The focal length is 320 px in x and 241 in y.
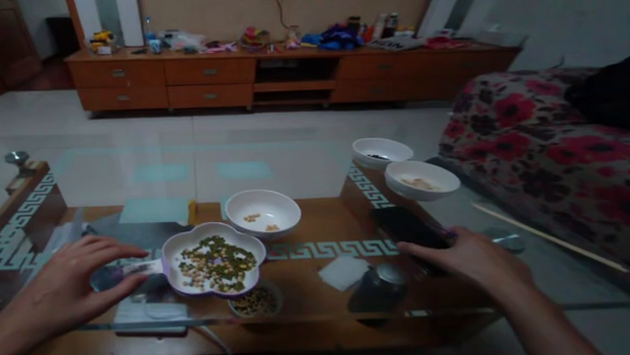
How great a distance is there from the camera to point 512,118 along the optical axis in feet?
4.19

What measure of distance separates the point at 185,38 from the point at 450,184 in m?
1.70

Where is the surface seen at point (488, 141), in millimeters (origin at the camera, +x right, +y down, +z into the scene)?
(573, -180, 1368)

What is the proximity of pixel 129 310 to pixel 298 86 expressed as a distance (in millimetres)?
1718

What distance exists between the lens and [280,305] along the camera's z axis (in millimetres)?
753

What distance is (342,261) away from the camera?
36.83 inches

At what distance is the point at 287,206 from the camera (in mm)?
546

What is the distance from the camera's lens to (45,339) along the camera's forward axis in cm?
24.5

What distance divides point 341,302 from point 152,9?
6.921 ft

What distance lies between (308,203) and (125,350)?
0.76 metres

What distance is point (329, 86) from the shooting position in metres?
2.01

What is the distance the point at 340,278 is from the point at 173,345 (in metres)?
0.43

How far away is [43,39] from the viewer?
2428 mm

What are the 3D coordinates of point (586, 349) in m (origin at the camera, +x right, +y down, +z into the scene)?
(0.223, 0.198, 0.399)

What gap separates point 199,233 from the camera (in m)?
0.48

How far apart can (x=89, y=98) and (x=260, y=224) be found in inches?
66.04

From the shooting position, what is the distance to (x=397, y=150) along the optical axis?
0.80 metres

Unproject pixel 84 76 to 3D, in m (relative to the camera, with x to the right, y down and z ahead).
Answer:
(-1.221, -0.722, 1.374)
